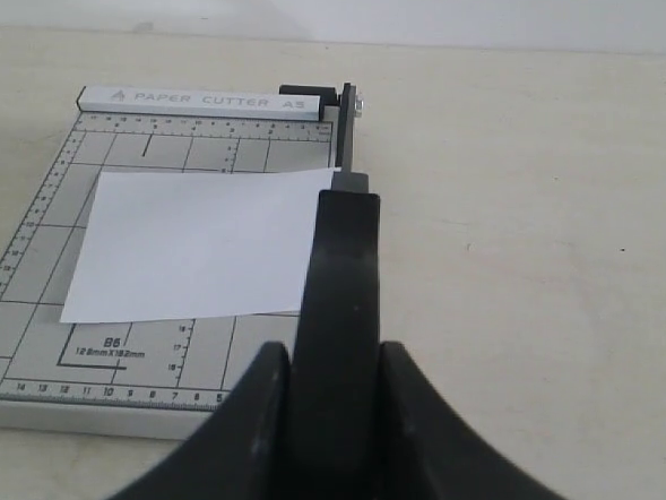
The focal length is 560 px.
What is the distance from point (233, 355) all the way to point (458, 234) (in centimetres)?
16.7

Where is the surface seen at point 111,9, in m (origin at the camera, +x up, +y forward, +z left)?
(0.213, 0.491, 0.196)

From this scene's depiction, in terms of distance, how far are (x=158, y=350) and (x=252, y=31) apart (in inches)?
13.15

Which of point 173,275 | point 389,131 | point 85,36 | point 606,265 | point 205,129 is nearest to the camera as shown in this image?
point 173,275

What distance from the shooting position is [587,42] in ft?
1.55

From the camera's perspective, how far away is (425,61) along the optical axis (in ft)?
1.56

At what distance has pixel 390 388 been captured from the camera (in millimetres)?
95

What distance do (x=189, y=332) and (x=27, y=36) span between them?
389 millimetres

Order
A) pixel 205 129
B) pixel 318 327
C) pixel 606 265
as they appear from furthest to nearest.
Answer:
pixel 205 129 > pixel 606 265 > pixel 318 327

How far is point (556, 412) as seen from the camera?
284mm

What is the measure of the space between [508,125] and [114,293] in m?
0.30

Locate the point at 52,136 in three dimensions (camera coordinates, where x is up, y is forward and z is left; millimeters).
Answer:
(85, 418, 209)

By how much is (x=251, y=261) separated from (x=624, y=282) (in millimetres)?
218

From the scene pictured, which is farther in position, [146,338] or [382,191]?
[382,191]

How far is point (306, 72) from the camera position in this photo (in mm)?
465

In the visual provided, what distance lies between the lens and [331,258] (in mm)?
138

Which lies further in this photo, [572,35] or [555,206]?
[572,35]

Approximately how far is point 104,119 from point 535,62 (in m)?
0.34

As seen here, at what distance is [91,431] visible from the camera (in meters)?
0.27

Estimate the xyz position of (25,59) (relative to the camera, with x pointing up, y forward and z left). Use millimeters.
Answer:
(165, 482, 266)

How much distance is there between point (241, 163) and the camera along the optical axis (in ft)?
1.13

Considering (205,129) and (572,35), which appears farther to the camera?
(572,35)

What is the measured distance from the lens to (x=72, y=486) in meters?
0.27
